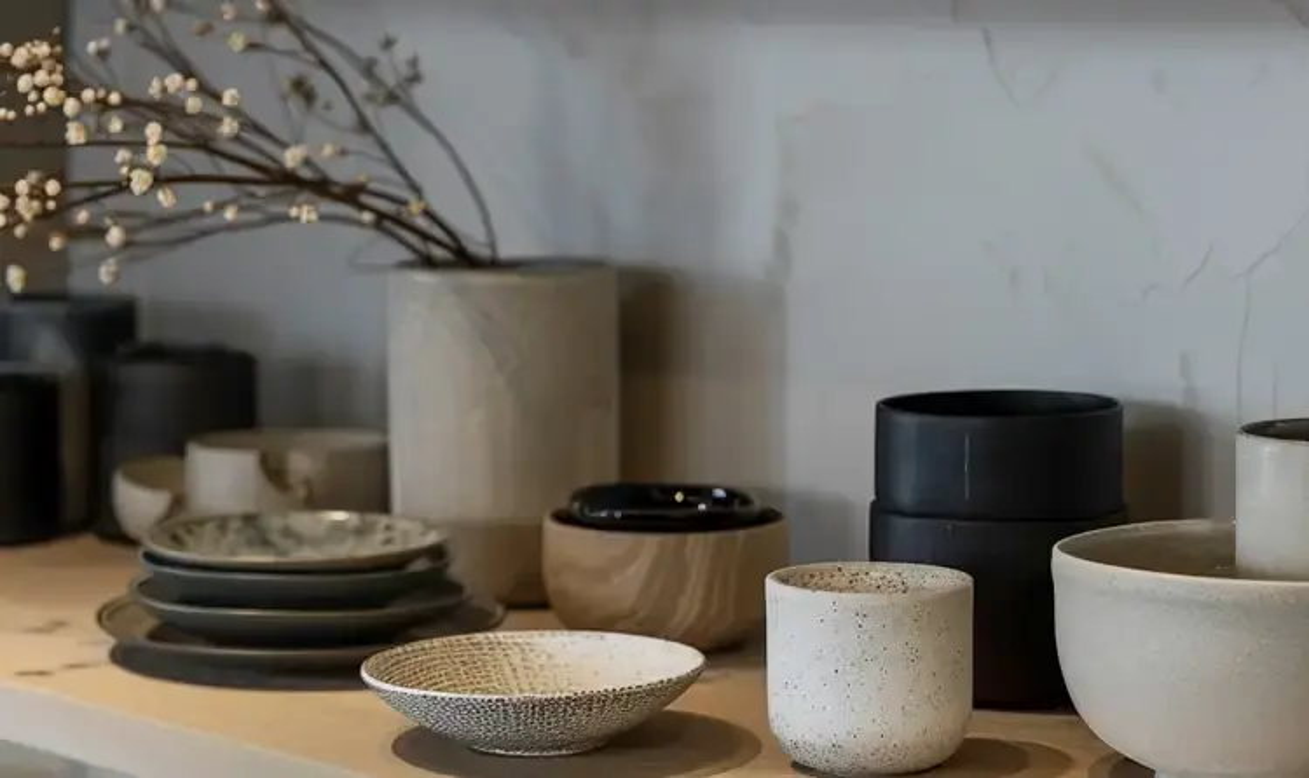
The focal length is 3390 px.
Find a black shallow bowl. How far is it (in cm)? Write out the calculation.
Location: (295, 620)
Opposite edges: (135, 599), (463, 602)
Span in pixels = √((463 − 135)² + (602 − 599)²) = 328 px
True span ≈ 15.9 cm
Depth = focal length × true span / span in pixels = 3390 × 15.9 / 328 = 164.3 cm
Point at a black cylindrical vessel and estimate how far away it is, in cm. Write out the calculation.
Location: (995, 595)
Opposite edges: (877, 503), (1067, 703)
Span in pixels = √((1067 − 877)² + (703 − 503)²) = 276 px
True span ≈ 12.7 cm
Depth = focal length × true span / span in pixels = 3390 × 12.7 / 276 = 156.0 cm
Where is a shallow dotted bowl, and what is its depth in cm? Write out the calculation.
Location: (533, 688)
Opposite edges: (372, 688), (697, 677)
Span in pixels = √((697 − 372)² + (688 − 677)²) = 325 px
True span ≈ 14.7 cm
Depth = focal length × true span / span in pixels = 3390 × 14.7 / 325 = 153.3 cm
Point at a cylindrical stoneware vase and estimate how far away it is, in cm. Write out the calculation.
Location: (500, 407)
Opposite edges: (482, 592), (517, 264)
Span in pixels = √((517 − 482)² + (592 − 264)²) = 330 px
True span ≈ 17.4 cm
Depth = focal length × true span / span in pixels = 3390 × 17.4 / 330 = 178.7 cm
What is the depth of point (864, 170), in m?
1.75
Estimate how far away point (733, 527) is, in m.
1.69
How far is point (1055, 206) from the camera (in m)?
1.67
